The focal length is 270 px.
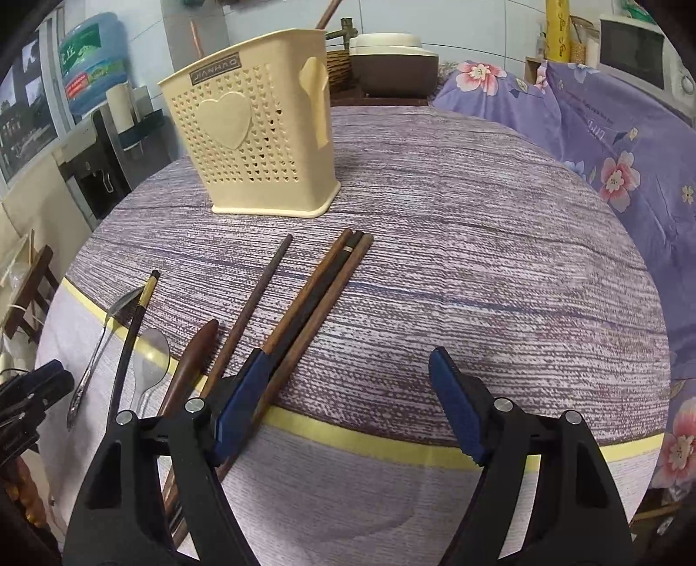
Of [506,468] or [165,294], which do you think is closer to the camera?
[506,468]

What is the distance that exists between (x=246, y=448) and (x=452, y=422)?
3.82 inches

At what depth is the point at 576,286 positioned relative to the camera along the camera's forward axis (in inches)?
5.58

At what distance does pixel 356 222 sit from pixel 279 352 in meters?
0.12

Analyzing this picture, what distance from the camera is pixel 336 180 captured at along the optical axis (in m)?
0.25

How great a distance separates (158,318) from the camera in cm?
16.6

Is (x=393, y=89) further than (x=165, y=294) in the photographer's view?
Yes

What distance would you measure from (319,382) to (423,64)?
69.8 centimetres

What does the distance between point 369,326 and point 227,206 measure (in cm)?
19.3

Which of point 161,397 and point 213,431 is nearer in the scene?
point 213,431

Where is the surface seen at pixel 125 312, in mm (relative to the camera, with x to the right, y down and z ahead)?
(-197, 28, 174)

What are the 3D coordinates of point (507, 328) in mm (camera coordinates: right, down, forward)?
(92, 28, 134)

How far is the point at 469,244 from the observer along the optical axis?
0.18 metres

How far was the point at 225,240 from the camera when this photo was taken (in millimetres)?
217

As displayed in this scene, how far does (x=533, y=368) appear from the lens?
114 mm

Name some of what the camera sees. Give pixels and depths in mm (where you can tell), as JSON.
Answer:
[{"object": "brown chopsticks", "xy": [313, 296], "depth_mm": 162}, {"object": "flowered purple cover", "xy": [609, 144]}]

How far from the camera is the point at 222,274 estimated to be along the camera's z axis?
189 millimetres

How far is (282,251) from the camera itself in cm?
19.4
